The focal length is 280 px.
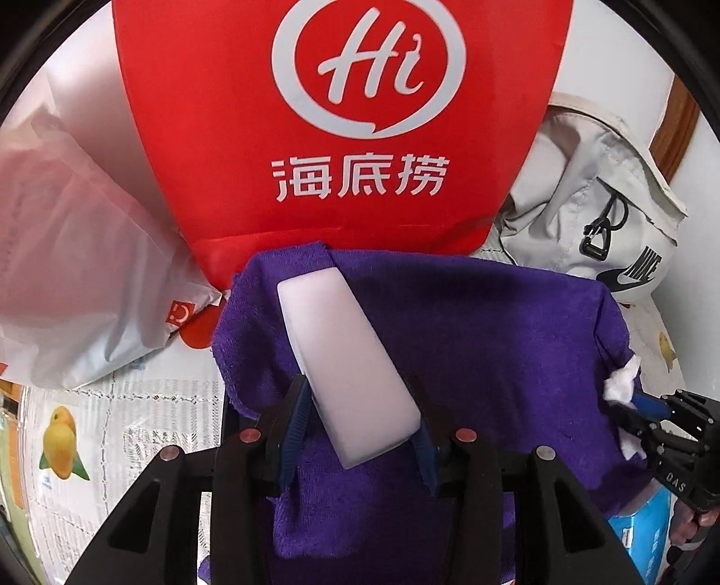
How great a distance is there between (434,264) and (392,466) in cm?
13.1

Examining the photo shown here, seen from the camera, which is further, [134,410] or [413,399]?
[134,410]

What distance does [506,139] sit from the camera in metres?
0.121

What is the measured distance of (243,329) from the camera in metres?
0.142

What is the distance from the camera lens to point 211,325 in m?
0.180

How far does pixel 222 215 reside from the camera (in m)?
0.139

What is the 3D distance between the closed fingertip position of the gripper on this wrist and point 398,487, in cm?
6.7

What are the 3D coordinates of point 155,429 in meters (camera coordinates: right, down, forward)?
(-0.133, 0.078, 0.136)

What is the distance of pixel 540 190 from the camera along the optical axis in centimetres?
17.0

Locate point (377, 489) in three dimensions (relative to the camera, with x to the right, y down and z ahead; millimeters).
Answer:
(12, 97, 130)

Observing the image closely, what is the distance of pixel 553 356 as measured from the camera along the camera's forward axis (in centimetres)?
18.7

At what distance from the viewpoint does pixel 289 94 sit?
0.288 ft

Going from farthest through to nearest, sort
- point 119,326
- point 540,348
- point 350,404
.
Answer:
1. point 540,348
2. point 119,326
3. point 350,404

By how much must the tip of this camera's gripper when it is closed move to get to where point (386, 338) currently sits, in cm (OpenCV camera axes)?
(2.0, -1.8, 5.0)

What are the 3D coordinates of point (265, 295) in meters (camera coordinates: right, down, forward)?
(-0.054, -0.010, 0.159)

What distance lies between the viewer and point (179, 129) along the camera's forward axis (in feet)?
0.285

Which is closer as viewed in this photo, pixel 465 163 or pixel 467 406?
pixel 465 163

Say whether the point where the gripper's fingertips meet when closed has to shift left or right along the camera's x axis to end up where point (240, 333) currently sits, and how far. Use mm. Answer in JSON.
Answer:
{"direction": "left", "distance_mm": 62}

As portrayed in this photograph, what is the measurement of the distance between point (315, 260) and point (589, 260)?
23.3 cm

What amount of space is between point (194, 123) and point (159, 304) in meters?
0.122

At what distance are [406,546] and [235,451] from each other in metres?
0.117

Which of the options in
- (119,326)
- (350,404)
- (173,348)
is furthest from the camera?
(173,348)

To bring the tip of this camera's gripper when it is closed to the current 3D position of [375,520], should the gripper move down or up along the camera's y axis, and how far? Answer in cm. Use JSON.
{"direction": "down", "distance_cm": 7.9}

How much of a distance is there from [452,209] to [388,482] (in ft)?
0.562

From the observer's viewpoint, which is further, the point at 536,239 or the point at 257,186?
the point at 536,239

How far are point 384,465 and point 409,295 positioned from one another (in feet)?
0.368

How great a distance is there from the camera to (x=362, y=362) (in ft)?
0.323
